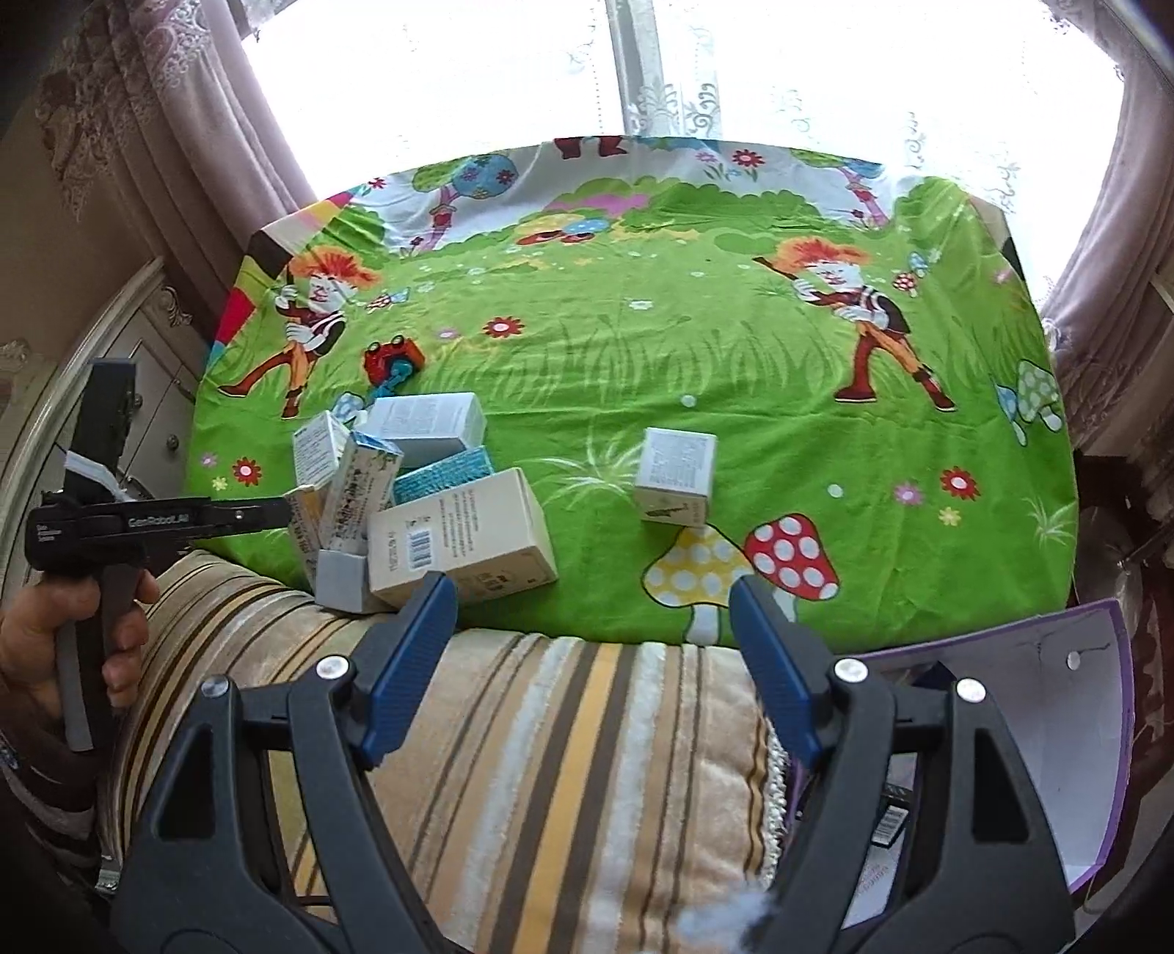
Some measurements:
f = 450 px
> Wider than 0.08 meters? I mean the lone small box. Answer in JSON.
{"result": false}
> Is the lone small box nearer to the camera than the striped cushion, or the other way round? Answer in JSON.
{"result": "striped cushion"}
